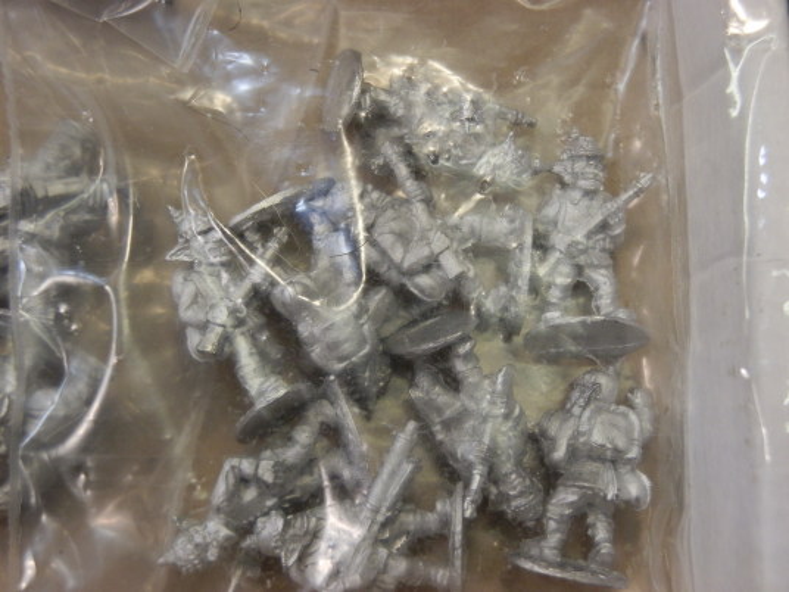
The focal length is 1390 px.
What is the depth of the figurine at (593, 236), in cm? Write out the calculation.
Edge pixels: (589, 138), (581, 360)
True size ~ 3.1 cm
Size in the image = sqrt((589 - 581)**2 + (360 - 138)**2) = 222 px
Distance = focal length * true size / size in the image = 1390 * 3.1 / 222 = 19.4 cm
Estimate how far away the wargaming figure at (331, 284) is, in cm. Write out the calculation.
Edge pixels: (295, 201), (380, 394)
True size ~ 3.0 cm
Size in the image = sqrt((380 - 295)**2 + (394 - 201)**2) = 211 px
Distance = focal length * true size / size in the image = 1390 * 3.0 / 211 = 19.8 cm
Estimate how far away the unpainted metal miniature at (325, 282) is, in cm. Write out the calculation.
Edge pixels: (295, 201), (380, 394)
True size ~ 3.0 cm
Size in the image = sqrt((380 - 295)**2 + (394 - 201)**2) = 211 px
Distance = focal length * true size / size in the image = 1390 * 3.0 / 211 = 19.8 cm
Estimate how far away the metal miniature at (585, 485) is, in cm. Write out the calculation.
Edge pixels: (611, 370), (572, 581)
True size ~ 3.0 cm
Size in the image = sqrt((611 - 572)**2 + (581 - 370)**2) = 215 px
Distance = focal length * true size / size in the image = 1390 * 3.0 / 215 = 19.4 cm
